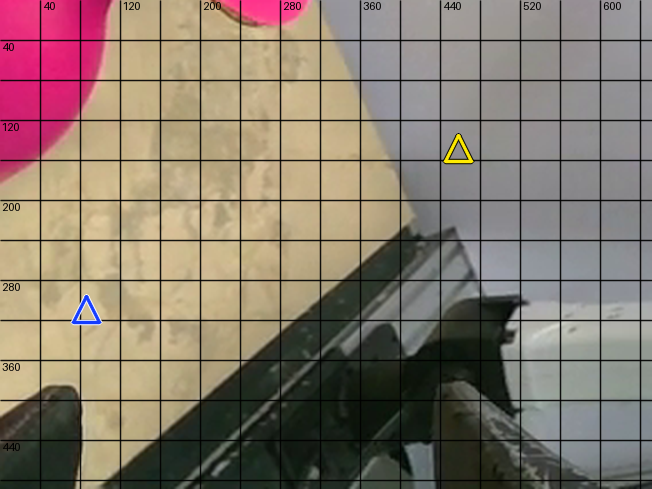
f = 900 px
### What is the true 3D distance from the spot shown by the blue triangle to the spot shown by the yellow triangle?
47.7 centimeters.

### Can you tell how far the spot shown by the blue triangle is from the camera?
50.9 centimeters.

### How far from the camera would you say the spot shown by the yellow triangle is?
88.2 centimeters.

